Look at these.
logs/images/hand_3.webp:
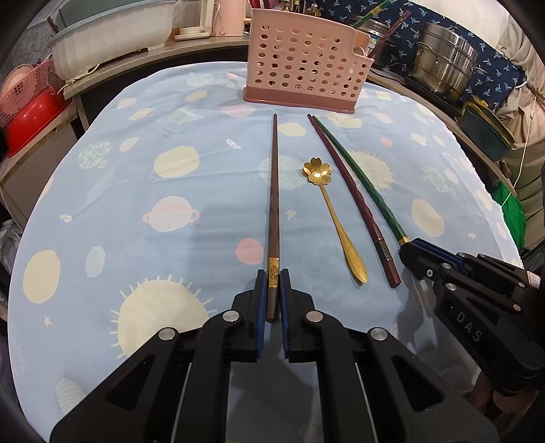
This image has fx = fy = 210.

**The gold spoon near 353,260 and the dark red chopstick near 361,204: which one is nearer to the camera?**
The gold spoon.

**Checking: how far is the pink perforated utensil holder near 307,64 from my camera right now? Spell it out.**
Twenty-two centimetres.

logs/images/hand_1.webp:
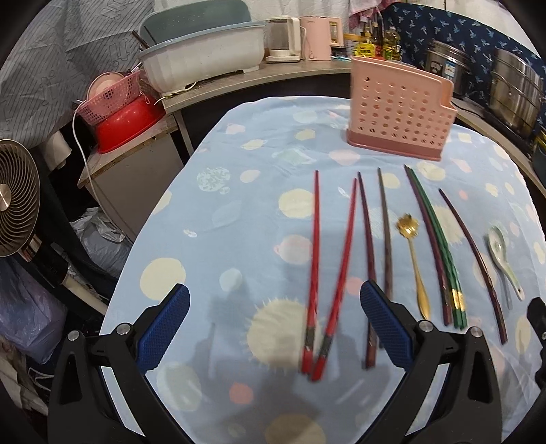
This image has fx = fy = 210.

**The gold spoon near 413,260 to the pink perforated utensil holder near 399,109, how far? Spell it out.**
Twenty-two centimetres.

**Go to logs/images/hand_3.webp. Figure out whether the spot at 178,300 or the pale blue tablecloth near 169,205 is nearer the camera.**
The spot at 178,300.

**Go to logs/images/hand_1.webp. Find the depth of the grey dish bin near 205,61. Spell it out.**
Forty-six centimetres.

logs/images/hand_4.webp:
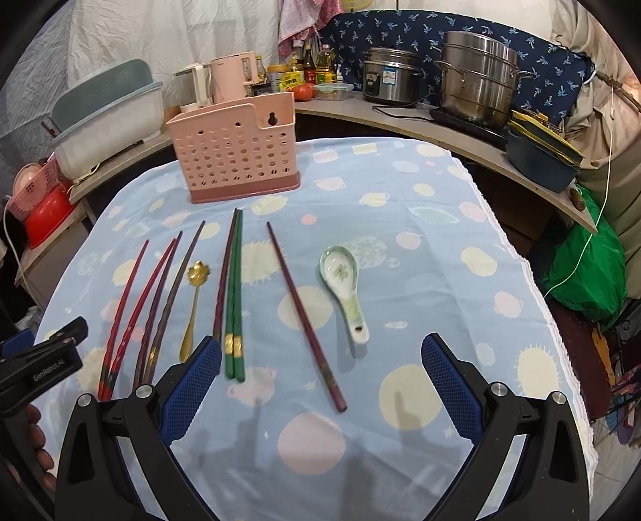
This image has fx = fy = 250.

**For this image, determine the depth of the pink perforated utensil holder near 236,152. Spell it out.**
Thirty-one centimetres.

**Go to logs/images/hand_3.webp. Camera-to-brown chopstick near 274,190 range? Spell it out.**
Seventeen centimetres.

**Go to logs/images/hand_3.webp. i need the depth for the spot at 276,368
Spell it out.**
Ten centimetres.

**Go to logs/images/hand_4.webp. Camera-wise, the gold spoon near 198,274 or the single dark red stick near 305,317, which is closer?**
The single dark red stick.

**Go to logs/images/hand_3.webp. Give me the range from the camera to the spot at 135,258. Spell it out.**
Twelve centimetres.

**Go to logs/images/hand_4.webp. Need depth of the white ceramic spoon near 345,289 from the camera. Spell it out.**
Twenty-four centimetres.

